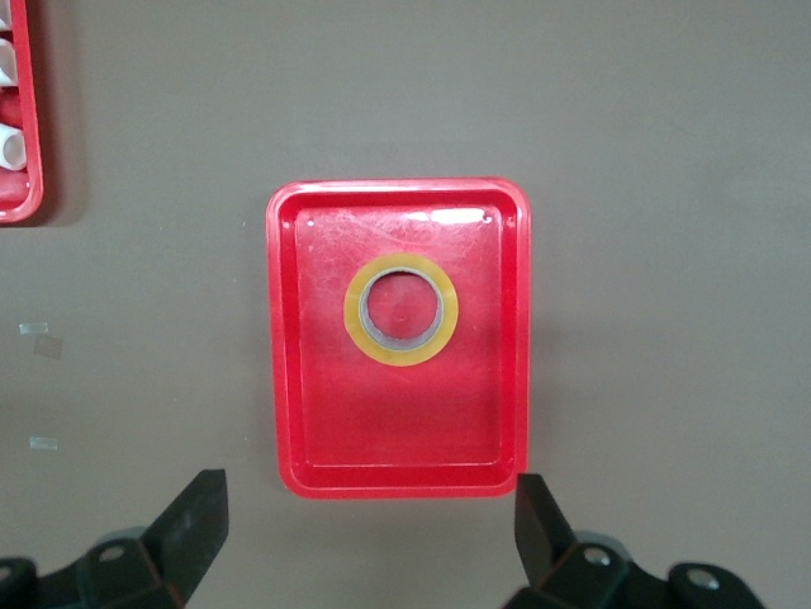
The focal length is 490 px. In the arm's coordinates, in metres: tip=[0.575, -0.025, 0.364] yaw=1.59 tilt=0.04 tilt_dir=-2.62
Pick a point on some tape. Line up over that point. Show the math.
Tape: at (395, 352)
Spot straight below the gripper: (401, 333)
Gap right in the image ≈ -0.005 m
Gap up in the image ≈ -0.012 m
Image right, in the arm's axes = (cos(yaw), sin(yaw)) = (cos(1.59), sin(1.59)) = (-0.019, 1.000)
Image up, in the arm's axes = (-sin(yaw), cos(yaw)) = (-1.000, -0.019)
Move = gap right × image right + gap up × image up = -0.005 × (-0.019, 1.000) + (-0.012) × (-1.000, -0.019) = (0.012, -0.005) m
Target = tip + move = (0.575, -0.025) + (0.012, -0.005) = (0.587, -0.030) m
Distance to move = √(0.012² + (-0.005)²) = 0.013 m
Lined up to begin with (within 0.02 m)? 0.013 < 0.02, so yes
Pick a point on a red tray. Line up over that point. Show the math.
Red tray: at (401, 275)
Spot straight below the gripper: (401, 333)
Gap right in the image ≈ -0.001 m
Gap up in the image ≈ 0.062 m
Image right, in the arm's axes = (cos(yaw), sin(yaw)) = (cos(1.59), sin(1.59)) = (-0.019, 1.000)
Image up, in the arm's axes = (-sin(yaw), cos(yaw)) = (-1.000, -0.019)
Move = gap right × image right + gap up × image up = -0.001 × (-0.019, 1.000) + 0.062 × (-1.000, -0.019) = (-0.062, -0.002) m
Target = tip + move = (0.575, -0.025) + (-0.062, -0.002) = (0.513, -0.027) m
Distance to move = √((-0.062)² + (-0.002)²) = 0.062 m
Lined up to begin with (within 0.02 m)? 0.062 ≥ 0.02, so no
